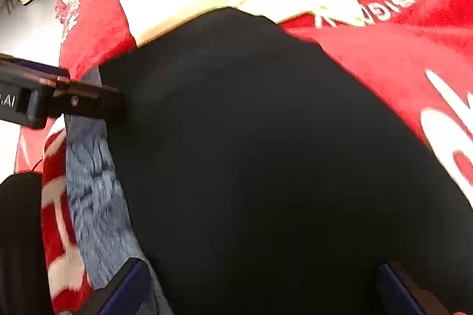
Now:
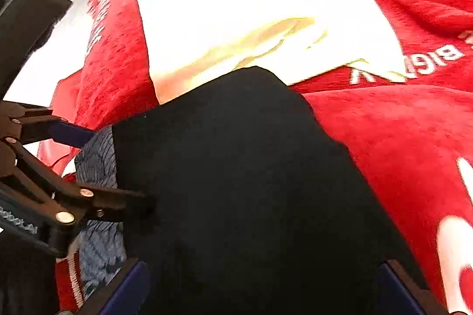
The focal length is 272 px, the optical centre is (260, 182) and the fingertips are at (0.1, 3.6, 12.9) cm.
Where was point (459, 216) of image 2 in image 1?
[437, 110]
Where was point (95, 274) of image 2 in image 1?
[80, 185]
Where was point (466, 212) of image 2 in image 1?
[444, 108]
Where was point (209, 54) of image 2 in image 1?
[184, 10]
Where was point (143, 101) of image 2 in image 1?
[125, 50]
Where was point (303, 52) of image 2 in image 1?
[268, 3]
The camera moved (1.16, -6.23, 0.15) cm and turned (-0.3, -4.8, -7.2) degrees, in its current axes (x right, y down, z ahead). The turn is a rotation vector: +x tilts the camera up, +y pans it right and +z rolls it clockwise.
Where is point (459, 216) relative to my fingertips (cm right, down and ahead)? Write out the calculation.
Match in image 1: (437, 110)
Lens distortion: too large to triangulate
Depth ≈ 15.7 cm
Right of the camera ≈ 14.3 cm
Down from the camera ≈ 2.5 cm
Offset = (right, down, depth) − fingertips = (14.3, 2.5, 15.7) − (0.1, 3.6, 12.9) = (14.2, -1.1, 2.8) cm
Between the fingers? no
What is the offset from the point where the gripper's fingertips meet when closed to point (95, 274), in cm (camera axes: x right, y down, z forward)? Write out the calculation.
Match in image 1: (80, 185)
Lens distortion: too large to triangulate
Depth ≈ 13.4 cm
Right of the camera ≈ -9.9 cm
Down from the camera ≈ 5.6 cm
Offset = (right, down, depth) − fingertips = (-9.9, 5.6, 13.4) − (0.1, 3.6, 12.9) = (-10.0, 2.0, 0.5) cm
Between the fingers? no
